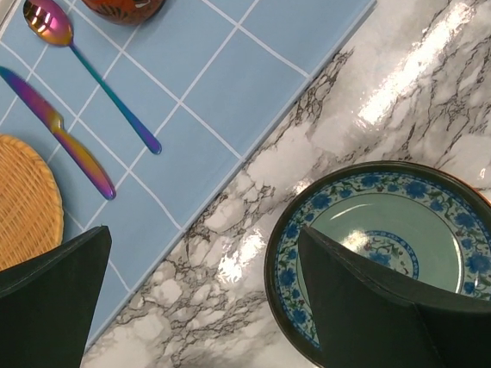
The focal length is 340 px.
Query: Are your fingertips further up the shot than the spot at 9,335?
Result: yes
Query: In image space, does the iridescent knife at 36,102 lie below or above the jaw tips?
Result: above
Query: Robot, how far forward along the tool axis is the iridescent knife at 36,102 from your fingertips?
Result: 22.3 cm
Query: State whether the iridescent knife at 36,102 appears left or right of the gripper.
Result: left
